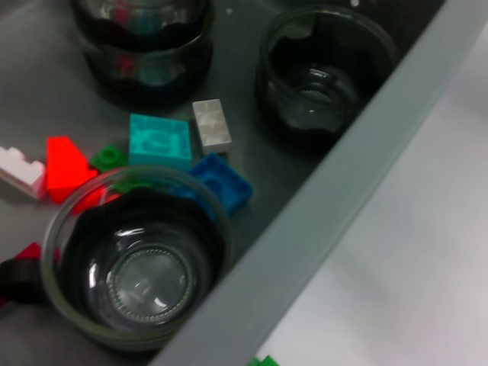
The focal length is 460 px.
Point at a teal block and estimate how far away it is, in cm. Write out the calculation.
Pixel: (160, 140)
Edge pixels: (130, 139), (190, 145)
Apparent size = √((190 − 130)² + (145 − 139)²) = 60 px
Real size ≈ 3.2 cm
Distance from the camera = focal length × real size / apparent size = 460 × 3.2 / 60 = 24.5 cm
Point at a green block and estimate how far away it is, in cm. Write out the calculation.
Pixel: (110, 159)
Edge pixels: (91, 164), (124, 153)
Apparent size = √((124 − 91)² + (164 − 153)²) = 35 px
Real size ≈ 1.8 cm
Distance from the camera = focal length × real size / apparent size = 460 × 1.8 / 35 = 23.7 cm
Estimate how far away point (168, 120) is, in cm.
26.4
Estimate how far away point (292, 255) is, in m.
0.076
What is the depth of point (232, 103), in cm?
28.9
